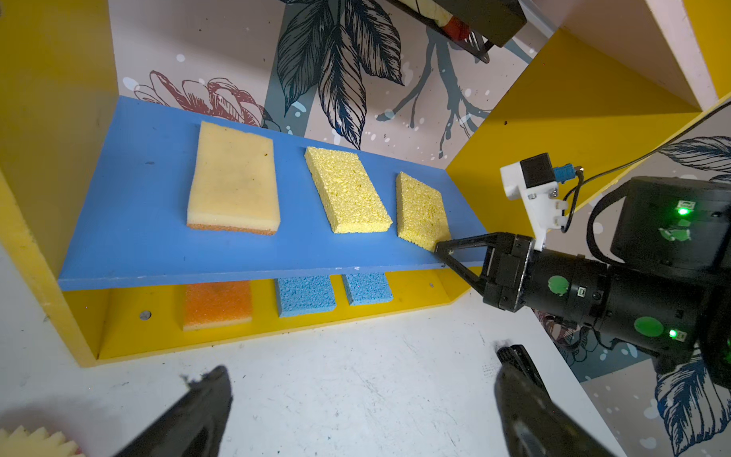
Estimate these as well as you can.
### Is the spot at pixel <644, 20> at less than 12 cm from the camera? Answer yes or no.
No.

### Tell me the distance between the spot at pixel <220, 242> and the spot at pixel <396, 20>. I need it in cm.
45.1 cm.

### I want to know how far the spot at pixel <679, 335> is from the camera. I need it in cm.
19.8 cm.

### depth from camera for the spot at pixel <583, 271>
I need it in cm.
23.8 cm.

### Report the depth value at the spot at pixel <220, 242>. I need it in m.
0.222 m.

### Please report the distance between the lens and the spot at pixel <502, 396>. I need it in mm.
92 mm.

